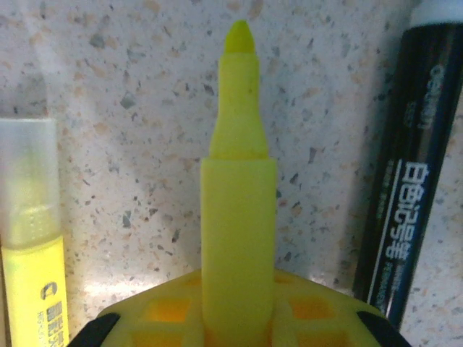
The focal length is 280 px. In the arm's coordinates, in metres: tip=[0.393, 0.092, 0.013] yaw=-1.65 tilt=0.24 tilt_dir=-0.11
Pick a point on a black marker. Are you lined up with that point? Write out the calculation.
Black marker: pixel (427, 90)
Where the gripper would land: (236, 278)
Error right in the image ≈ 0.046 m
Error up in the image ≈ 0.059 m
Image right, in the arm's axes = (cos(yaw), sin(yaw)) = (cos(-1.65), sin(-1.65)) = (-0.079, -0.997)
Image up, in the arm's axes = (-sin(yaw), cos(yaw)) = (0.997, -0.079)
Move = error right · image right + error up · image up = 0.046 · (-0.079, -0.997) + 0.059 · (0.997, -0.079) = (0.055, -0.051) m
New position = tip + move = (0.393, 0.092) + (0.055, -0.051) = (0.448, 0.041) m
Distance to move = √(0.055² + (-0.051)²) = 0.075 m
Lined up (within 0.02 m)? 0.075 ≥ 0.02, so no
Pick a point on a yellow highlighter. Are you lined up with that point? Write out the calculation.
Yellow highlighter: pixel (32, 252)
Where the gripper would land: (236, 278)
Error right in the image ≈ -0.056 m
Error up in the image ≈ 0.017 m
Image right, in the arm's axes = (cos(yaw), sin(yaw)) = (cos(-1.65), sin(-1.65)) = (-0.079, -0.997)
Image up, in the arm's axes = (-sin(yaw), cos(yaw)) = (0.997, -0.079)
Move = error right · image right + error up · image up = -0.056 · (-0.079, -0.997) + 0.017 · (0.997, -0.079) = (0.021, 0.054) m
New position = tip + move = (0.393, 0.092) + (0.021, 0.054) = (0.414, 0.146) m
Distance to move = √(0.021² + 0.054²) = 0.058 m
Lined up (within 0.02 m)? 0.058 ≥ 0.02, so no
